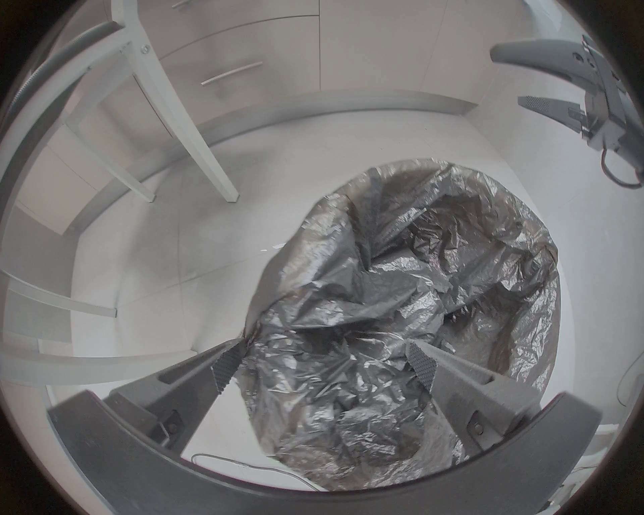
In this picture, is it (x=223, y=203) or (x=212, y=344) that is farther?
(x=223, y=203)

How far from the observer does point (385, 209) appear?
12.9 cm

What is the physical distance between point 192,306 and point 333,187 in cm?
42.6

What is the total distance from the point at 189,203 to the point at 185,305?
279mm

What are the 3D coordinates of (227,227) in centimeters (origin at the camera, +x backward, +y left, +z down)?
(-37.2, 21.9, -7.1)

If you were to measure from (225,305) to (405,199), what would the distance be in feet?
1.16

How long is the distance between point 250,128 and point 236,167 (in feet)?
0.63

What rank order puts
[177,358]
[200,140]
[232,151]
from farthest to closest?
[232,151] → [177,358] → [200,140]

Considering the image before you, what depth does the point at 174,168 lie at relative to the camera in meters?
0.45

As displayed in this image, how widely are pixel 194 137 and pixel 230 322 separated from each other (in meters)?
0.34

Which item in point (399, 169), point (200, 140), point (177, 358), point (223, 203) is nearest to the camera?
point (399, 169)

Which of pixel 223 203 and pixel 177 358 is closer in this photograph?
pixel 177 358

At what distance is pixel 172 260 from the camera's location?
346 millimetres

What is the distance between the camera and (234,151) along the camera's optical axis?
458 mm

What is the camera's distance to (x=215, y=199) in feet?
1.30

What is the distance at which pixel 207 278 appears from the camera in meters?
0.33

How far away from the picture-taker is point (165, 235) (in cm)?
36.7

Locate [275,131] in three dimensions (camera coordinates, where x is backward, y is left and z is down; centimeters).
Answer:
(-48.3, 15.3, -41.4)

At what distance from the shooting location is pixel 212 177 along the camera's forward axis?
30.4 centimetres

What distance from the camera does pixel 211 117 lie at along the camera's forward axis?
0.35 metres

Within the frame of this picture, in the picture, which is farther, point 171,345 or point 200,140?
point 171,345

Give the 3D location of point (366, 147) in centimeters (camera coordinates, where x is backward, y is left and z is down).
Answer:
(-45.4, -13.3, -32.9)

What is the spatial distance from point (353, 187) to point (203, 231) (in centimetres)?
40.3
